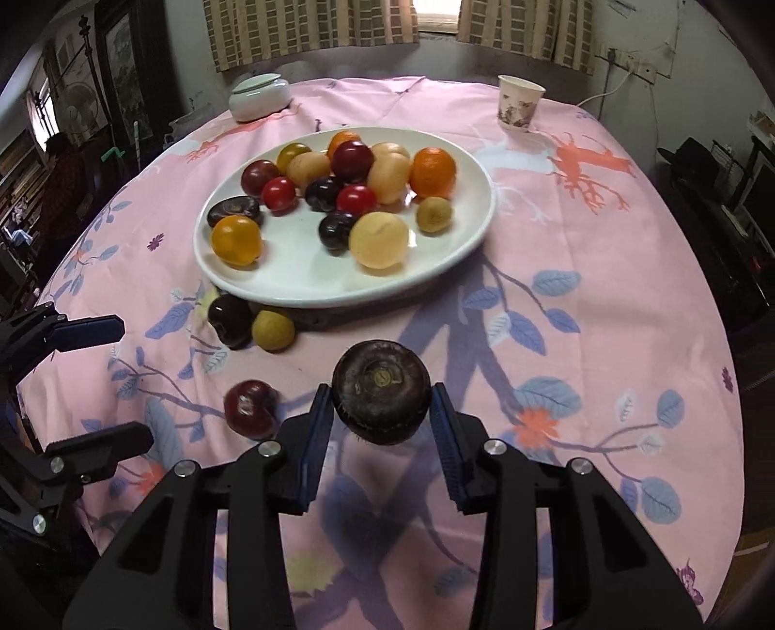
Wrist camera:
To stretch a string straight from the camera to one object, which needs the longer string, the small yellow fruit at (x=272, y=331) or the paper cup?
the paper cup
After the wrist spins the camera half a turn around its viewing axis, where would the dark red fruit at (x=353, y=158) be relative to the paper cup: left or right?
right
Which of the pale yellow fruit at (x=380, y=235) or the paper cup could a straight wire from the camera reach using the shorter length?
the pale yellow fruit
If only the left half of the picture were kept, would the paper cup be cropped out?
yes
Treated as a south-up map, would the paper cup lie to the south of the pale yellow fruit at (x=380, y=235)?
yes
